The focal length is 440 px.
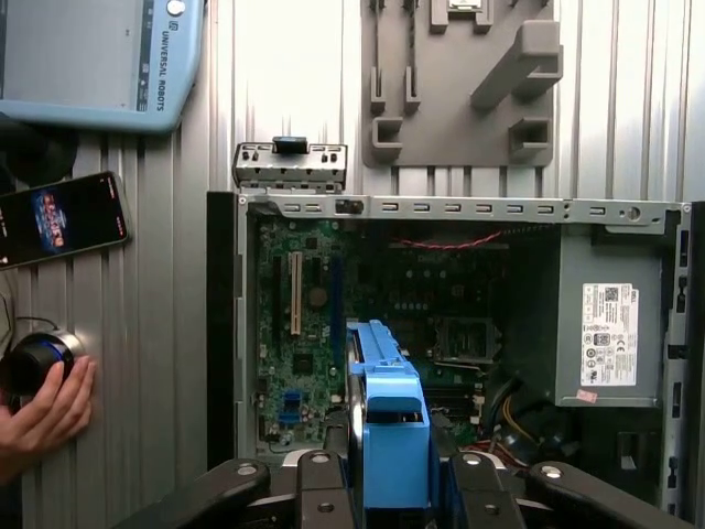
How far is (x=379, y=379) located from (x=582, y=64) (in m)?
0.48

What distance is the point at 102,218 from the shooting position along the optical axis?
0.46m

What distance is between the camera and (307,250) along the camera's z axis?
45.7 centimetres

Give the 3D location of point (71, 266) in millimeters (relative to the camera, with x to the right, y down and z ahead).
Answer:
(-309, -4, 474)

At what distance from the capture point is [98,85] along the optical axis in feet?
1.43

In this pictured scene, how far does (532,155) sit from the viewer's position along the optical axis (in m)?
0.47

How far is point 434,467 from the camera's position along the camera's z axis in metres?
0.13

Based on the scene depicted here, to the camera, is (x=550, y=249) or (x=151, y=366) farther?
(x=151, y=366)

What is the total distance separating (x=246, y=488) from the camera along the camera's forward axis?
0.10 m

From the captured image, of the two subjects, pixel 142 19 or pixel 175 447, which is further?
pixel 175 447

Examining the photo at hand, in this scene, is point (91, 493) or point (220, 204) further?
point (91, 493)

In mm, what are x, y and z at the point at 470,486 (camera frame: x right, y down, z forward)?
(27, 49, 97)

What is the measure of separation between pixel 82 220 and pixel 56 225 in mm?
28

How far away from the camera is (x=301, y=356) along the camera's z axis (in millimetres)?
460

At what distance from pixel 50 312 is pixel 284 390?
0.892 ft

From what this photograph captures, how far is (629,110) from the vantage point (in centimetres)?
47.3

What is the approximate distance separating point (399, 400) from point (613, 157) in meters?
0.47
